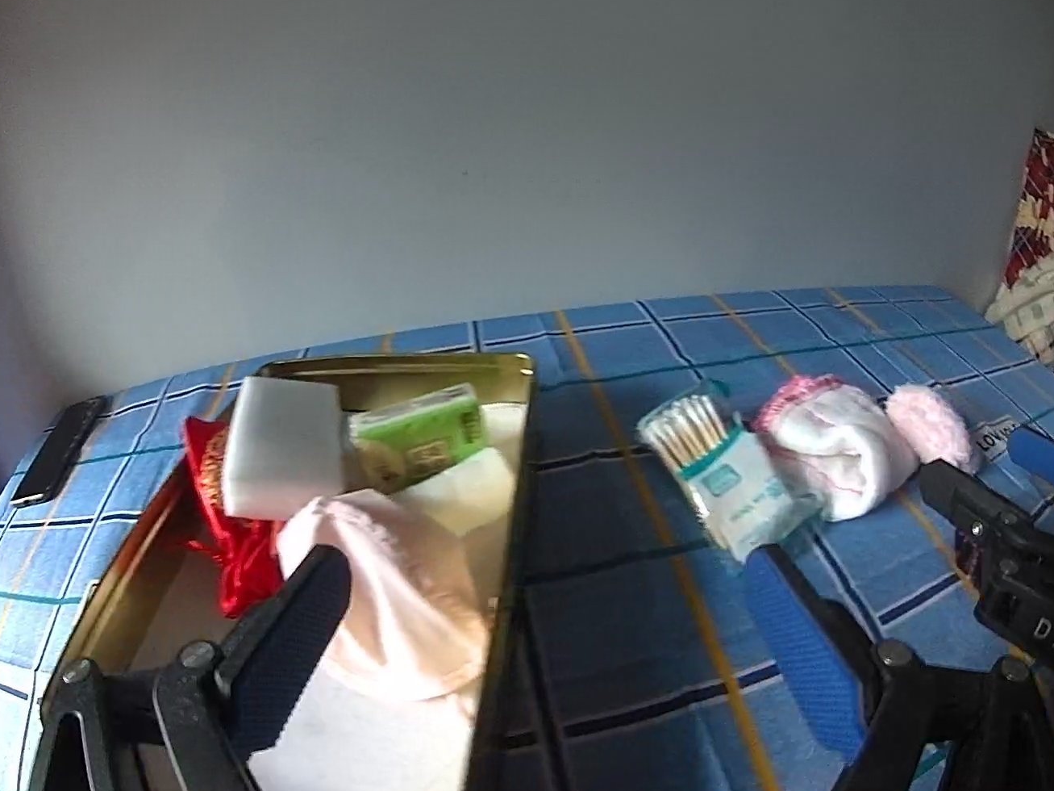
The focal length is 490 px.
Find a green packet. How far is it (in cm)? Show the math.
Position in the image: (404, 443)
Opposite edges: (359, 457), (482, 421)
Size in the image = √((482 - 359)² + (457 - 421)²) = 128 px
Actual size ≈ 6.6 cm
Depth = focal length × actual size / size in the image = 490 × 6.6 / 128 = 25.3 cm
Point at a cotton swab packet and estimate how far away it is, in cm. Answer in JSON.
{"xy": [718, 462], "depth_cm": 24.5}
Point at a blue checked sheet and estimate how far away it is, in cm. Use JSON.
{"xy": [664, 763], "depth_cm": 14.7}
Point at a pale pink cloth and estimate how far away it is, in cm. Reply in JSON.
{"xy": [413, 629], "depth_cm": 17.0}
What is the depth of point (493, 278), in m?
0.425
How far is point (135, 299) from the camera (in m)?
0.348
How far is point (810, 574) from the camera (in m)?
0.210
